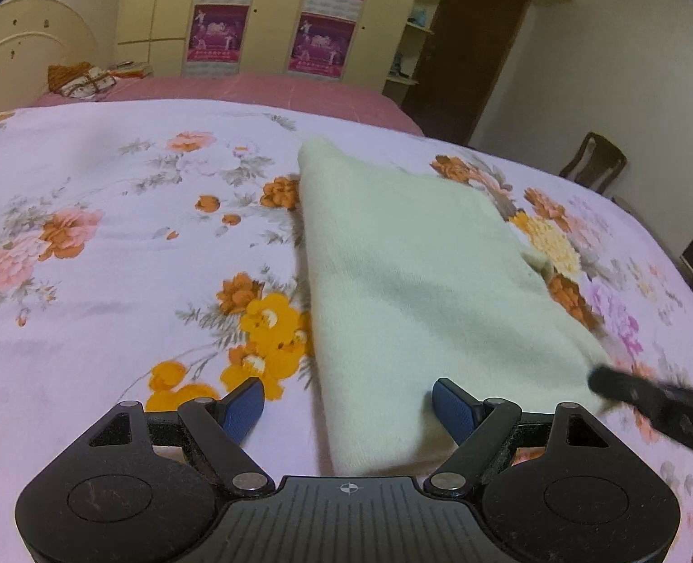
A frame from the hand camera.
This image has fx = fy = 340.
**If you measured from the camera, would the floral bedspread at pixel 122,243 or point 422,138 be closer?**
the floral bedspread at pixel 122,243

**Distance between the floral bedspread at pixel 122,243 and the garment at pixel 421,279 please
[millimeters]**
190 millimeters

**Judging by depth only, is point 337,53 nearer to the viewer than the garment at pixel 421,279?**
no

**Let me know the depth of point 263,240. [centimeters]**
22.0 centimeters

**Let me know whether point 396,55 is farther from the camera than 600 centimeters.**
no

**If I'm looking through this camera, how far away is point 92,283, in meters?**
0.161 meters

